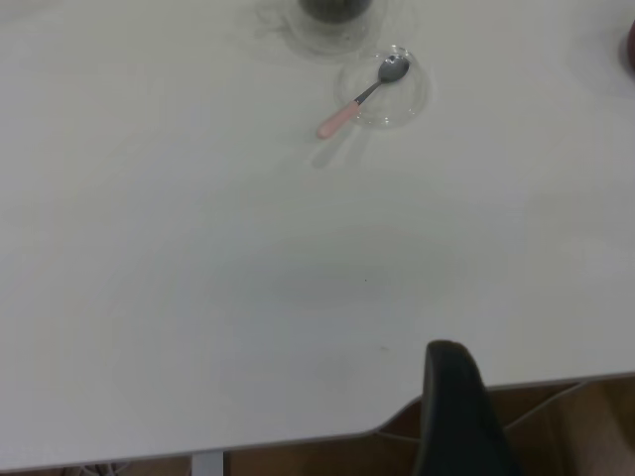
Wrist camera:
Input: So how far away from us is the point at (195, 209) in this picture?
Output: 53.7 cm
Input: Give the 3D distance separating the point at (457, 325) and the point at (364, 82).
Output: 25.4 cm
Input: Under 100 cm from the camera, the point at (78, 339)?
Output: yes
